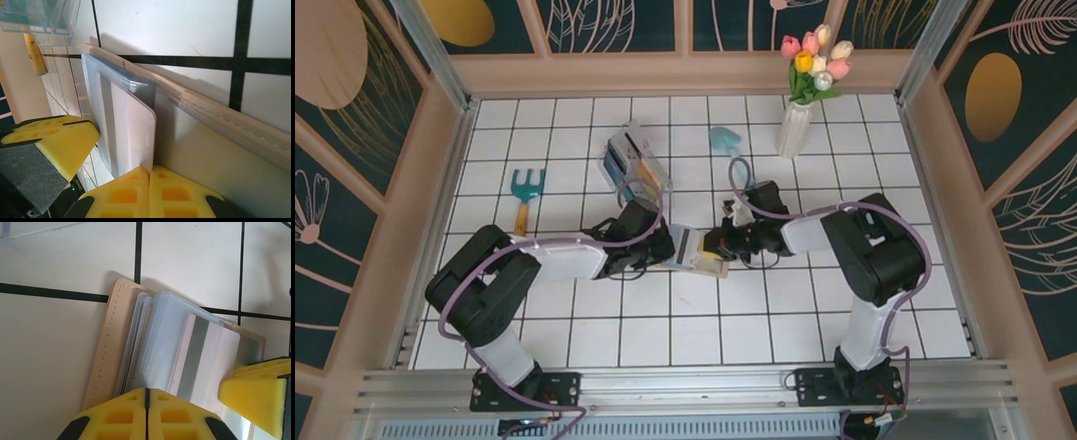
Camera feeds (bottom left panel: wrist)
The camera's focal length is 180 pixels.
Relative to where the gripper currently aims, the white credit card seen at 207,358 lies 0.038 m right and 0.006 m up.
